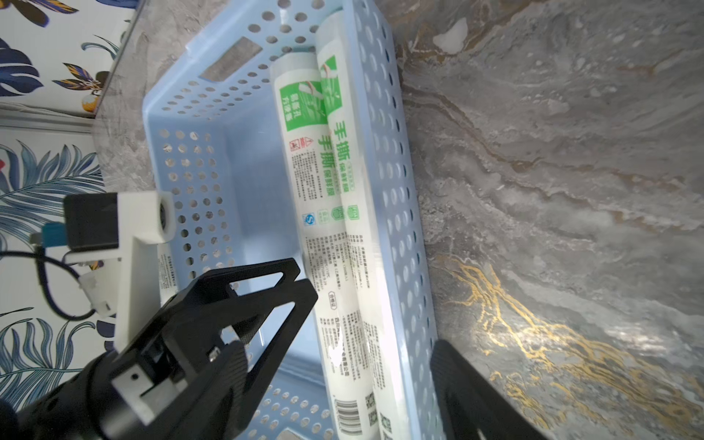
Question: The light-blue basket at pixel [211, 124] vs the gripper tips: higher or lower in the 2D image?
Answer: higher

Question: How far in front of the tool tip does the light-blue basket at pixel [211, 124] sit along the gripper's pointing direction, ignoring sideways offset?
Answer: around 25.9 cm

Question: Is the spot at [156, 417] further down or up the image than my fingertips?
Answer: down

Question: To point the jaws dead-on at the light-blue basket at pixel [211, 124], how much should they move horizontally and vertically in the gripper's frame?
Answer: left 16.5 cm; up 4.5 cm

